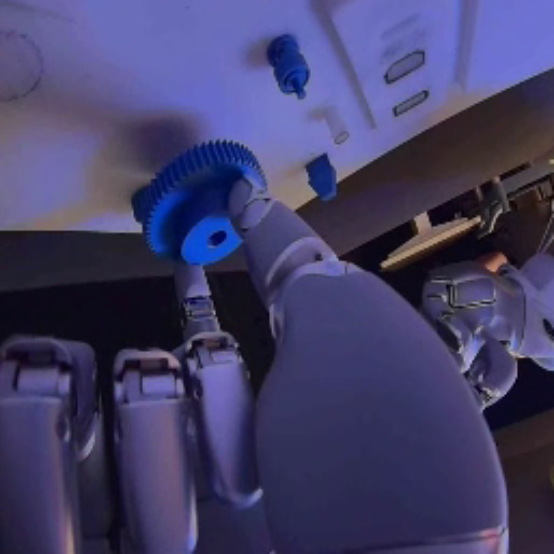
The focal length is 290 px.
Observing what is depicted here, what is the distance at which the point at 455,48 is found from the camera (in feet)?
0.42

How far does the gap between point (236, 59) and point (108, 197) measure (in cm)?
9.2

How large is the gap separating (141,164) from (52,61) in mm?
69

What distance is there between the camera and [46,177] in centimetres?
10.5

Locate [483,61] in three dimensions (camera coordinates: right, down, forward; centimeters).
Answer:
(12.7, -11.1, 13.9)

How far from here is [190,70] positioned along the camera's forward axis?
10.0 cm

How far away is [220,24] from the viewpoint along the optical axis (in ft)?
0.29

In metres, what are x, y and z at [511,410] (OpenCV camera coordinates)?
(2.488, 1.040, 2.339)

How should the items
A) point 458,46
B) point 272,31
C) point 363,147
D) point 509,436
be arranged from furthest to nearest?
1. point 509,436
2. point 363,147
3. point 458,46
4. point 272,31

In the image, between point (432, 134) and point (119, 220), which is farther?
point (432, 134)

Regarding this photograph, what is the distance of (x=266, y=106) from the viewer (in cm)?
13.9

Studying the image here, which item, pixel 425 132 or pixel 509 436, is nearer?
pixel 425 132

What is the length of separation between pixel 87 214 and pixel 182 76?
92 millimetres

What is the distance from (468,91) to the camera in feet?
0.56

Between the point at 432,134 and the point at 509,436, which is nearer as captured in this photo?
the point at 432,134

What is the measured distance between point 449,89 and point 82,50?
0.21m

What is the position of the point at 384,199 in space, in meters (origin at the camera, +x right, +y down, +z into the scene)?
(0.152, -0.090, 0.394)

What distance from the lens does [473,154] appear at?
12.94 inches

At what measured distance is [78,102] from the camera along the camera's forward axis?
0.09m

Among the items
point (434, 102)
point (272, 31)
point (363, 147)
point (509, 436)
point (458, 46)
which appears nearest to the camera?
point (272, 31)

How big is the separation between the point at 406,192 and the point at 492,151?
0.14 metres

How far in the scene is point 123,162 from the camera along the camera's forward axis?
0.417 ft

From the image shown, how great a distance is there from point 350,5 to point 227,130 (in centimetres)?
7.7
